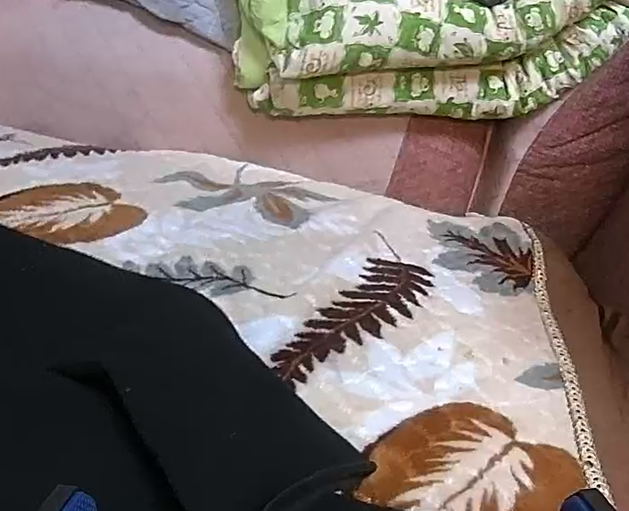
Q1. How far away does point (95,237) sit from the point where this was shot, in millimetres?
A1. approximately 390 mm

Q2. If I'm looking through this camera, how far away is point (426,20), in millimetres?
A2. approximately 486 mm

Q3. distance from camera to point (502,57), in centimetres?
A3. approximately 51.9 cm

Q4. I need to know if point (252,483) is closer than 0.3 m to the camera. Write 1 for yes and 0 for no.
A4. 1

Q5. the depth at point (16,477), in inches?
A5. approximately 7.1 in

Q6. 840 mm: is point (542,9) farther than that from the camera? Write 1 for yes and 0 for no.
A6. 0

